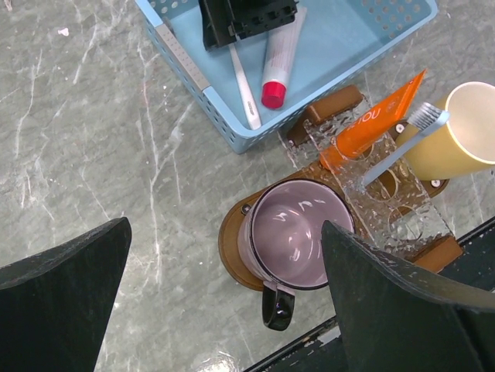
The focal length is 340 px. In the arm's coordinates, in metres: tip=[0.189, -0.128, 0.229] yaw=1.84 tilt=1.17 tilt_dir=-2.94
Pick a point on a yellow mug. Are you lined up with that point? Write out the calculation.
Yellow mug: at (479, 129)
Spot straight below the gripper: (196, 259)
Offset right in the picture ≈ 0.273 m
Offset up in the picture ≈ 0.129 m
Picture right, in the arm's axes = (cos(yaw), sin(yaw)) = (cos(1.84), sin(1.84)) = (-0.266, 0.964)
Picture up, in the arm's axes = (-sin(yaw), cos(yaw)) = (-0.964, -0.266)
Move = offset right × picture right + offset up × picture up = 0.273 × (-0.266, 0.964) + 0.129 × (-0.964, -0.266) = (-0.197, 0.229) m
Target = tip + move = (0.189, -0.128) + (-0.197, 0.229) = (-0.008, 0.101) m
Distance to move = √((-0.197)² + 0.229²) = 0.302 m
Lined up (within 0.02 m)? 0.302 ≥ 0.02, so no
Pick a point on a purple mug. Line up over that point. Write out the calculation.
Purple mug: at (294, 236)
Spot straight below the gripper: (196, 259)
Offset right in the picture ≈ 0.098 m
Offset up in the picture ≈ 0.024 m
Picture right, in the arm's axes = (cos(yaw), sin(yaw)) = (cos(1.84), sin(1.84)) = (-0.266, 0.964)
Picture up, in the arm's axes = (-sin(yaw), cos(yaw)) = (-0.964, -0.266)
Move = offset right × picture right + offset up × picture up = 0.098 × (-0.266, 0.964) + 0.024 × (-0.964, -0.266) = (-0.049, 0.088) m
Target = tip + move = (0.189, -0.128) + (-0.049, 0.088) = (0.140, -0.040) m
Distance to move = √((-0.049)² + 0.088²) = 0.101 m
Lined up to begin with (within 0.02 m)? 0.101 ≥ 0.02, so no
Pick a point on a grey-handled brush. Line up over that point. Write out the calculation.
Grey-handled brush: at (396, 155)
Spot straight below the gripper: (196, 259)
Offset right in the picture ≈ 0.144 m
Offset up in the picture ≈ 0.073 m
Picture right, in the arm's axes = (cos(yaw), sin(yaw)) = (cos(1.84), sin(1.84)) = (-0.266, 0.964)
Picture up, in the arm's axes = (-sin(yaw), cos(yaw)) = (-0.964, -0.266)
Move = offset right × picture right + offset up × picture up = 0.144 × (-0.266, 0.964) + 0.073 × (-0.964, -0.266) = (-0.109, 0.119) m
Target = tip + move = (0.189, -0.128) + (-0.109, 0.119) = (0.080, -0.009) m
Distance to move = √((-0.109)² + 0.119²) = 0.161 m
Lined up to begin with (within 0.02 m)? 0.161 ≥ 0.02, so no
